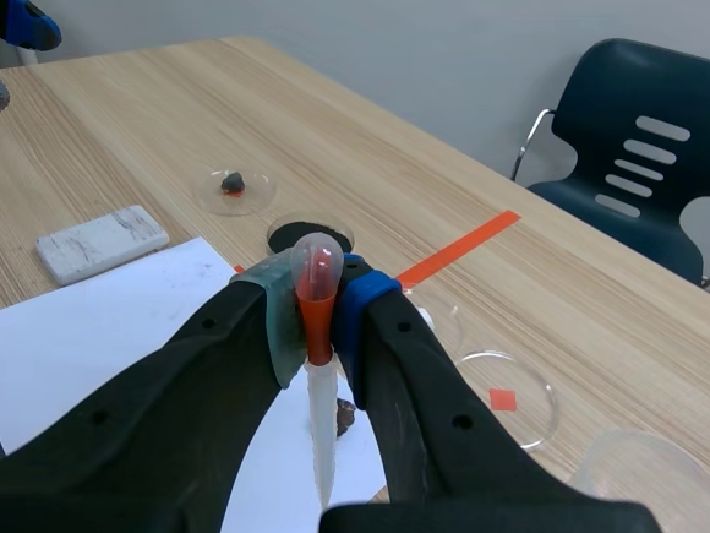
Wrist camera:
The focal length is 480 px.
depth from camera for the point at (585,353)
I need it in cm.
43.7 cm.
What's the range from the camera to the point at (391,355), in cm?
8.2 cm.
Estimate how far from the lens the dropper seen at (320,398) is. I need it in cm.
12.5 cm.
Depth-wise, the point at (388,196) or the point at (213,59): which comes first?
The point at (388,196).
